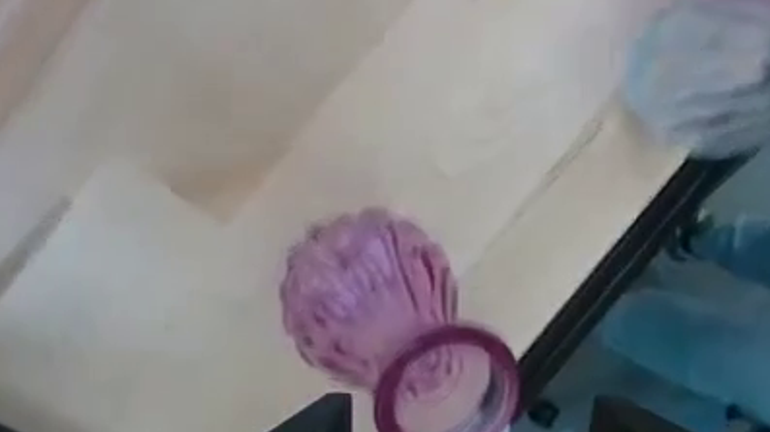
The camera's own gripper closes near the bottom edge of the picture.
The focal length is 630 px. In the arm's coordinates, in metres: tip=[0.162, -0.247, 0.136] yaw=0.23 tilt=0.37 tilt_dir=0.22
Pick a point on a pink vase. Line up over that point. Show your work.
Pink vase: pixel (369, 285)
Going straight down, the gripper lands at: (402, 338)
Error right in the image ≈ 0.006 m (as if seen from straight overhead; perspective puts the point's pixel left of the landing spot)
Error up in the image ≈ -0.001 m
Image right, in the arm's axes = (cos(yaw), sin(yaw)) = (cos(0.23), sin(0.23)) = (0.974, 0.228)
Image up, in the arm's axes = (-sin(yaw), cos(yaw)) = (-0.228, 0.974)
Move = error right × image right + error up × image up = 0.006 × (0.974, 0.228) + (-0.001) × (-0.228, 0.974) = (0.006, 0.000) m
Target = tip + move = (0.162, -0.247) + (0.006, 0.000) = (0.168, -0.247) m
Distance to move = √(0.006² + 0.000²) = 0.006 m
Lined up before the move (within 0.02 m)? 0.006 < 0.02, so yes
